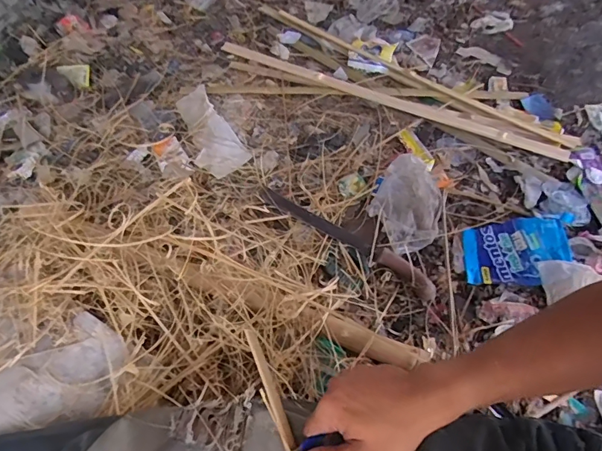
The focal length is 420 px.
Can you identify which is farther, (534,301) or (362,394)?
(534,301)

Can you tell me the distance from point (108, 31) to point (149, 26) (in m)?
0.12

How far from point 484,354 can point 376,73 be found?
36.01 inches

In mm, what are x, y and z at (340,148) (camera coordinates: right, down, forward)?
(93, -180, 990)

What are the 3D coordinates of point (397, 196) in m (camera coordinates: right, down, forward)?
(0.205, -0.062, 0.894)

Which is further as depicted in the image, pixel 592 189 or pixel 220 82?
pixel 220 82

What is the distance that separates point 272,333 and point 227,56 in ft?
2.65

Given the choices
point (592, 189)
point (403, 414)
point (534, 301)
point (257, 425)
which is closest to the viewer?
point (403, 414)

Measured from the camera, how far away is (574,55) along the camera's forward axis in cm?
115.0

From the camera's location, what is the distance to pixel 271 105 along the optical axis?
1070 mm

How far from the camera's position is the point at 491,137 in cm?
99.7

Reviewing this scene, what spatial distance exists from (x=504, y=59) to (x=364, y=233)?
68.5 centimetres

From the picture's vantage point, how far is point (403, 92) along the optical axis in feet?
3.55

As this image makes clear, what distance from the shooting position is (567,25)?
120.0cm

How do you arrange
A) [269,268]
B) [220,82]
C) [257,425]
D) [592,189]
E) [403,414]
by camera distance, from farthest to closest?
[220,82]
[592,189]
[269,268]
[257,425]
[403,414]

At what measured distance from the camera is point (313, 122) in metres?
1.04

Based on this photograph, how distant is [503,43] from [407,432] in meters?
1.18

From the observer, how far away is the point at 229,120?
1007mm

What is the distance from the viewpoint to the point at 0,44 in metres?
1.14

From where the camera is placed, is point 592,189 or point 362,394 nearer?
point 362,394

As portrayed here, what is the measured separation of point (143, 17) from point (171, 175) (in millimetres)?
714

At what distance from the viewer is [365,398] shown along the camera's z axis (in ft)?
1.25

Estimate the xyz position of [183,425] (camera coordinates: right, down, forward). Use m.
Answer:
(-0.118, 0.200, 0.422)
